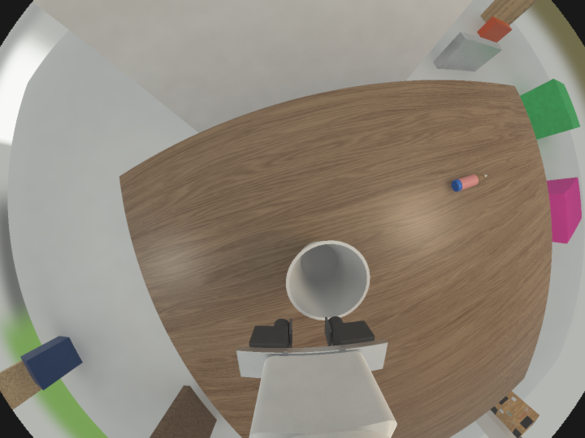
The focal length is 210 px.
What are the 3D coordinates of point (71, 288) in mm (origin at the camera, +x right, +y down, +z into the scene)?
(-1928, 607, 1041)

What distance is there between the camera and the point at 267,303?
27.2 cm

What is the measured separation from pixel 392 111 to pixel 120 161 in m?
1.464

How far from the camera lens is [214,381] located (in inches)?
10.95

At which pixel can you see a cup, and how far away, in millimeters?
[327, 280], 261 millimeters

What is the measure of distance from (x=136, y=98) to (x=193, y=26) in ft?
3.875

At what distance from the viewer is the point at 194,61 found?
382mm

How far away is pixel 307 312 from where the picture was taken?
186 millimetres

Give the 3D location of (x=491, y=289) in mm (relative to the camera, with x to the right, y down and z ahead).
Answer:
(388, 139, 265)

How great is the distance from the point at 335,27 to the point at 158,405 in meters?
2.589

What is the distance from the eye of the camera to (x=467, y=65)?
0.853 m

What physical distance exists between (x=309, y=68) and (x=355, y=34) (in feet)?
0.637

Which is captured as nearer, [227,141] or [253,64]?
[227,141]

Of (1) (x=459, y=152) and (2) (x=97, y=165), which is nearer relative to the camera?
(1) (x=459, y=152)

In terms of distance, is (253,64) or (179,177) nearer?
(179,177)

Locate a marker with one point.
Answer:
[466,182]

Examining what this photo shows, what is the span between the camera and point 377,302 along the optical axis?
269 mm

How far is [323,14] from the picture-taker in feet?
1.092

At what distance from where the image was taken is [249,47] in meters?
0.404
